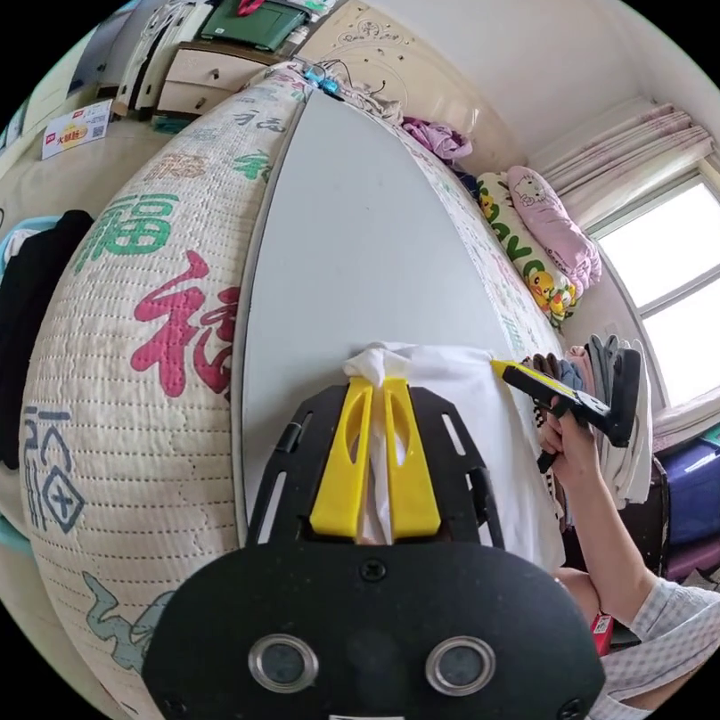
Query: How far does the spot at (291, 259) lie from the point of view of this shot? Answer in centimeters.
Result: around 22.7cm
Query: Any idea how far the spot at (445, 194) is from the spot at (481, 180)? Answer in centimeters.
Result: around 94.6cm
Query: does the camera sit more than 9.7cm from the spot at (210, 370)
Reply YES or NO.
Result: YES
Query: Tell me which of the spot at (481, 180) and the spot at (229, 428) is more distant from the lens.
Result: the spot at (481, 180)
Query: the spot at (445, 194) further from lens than the spot at (226, 545)
Reply YES or NO.
Result: YES
Query: the depth at the spot at (407, 477)? Answer in centimeters.
Result: around 7.1cm
Query: Please give distance of the spot at (210, 370) from the spot at (291, 259). Answer in centimeters.
Result: around 12.9cm
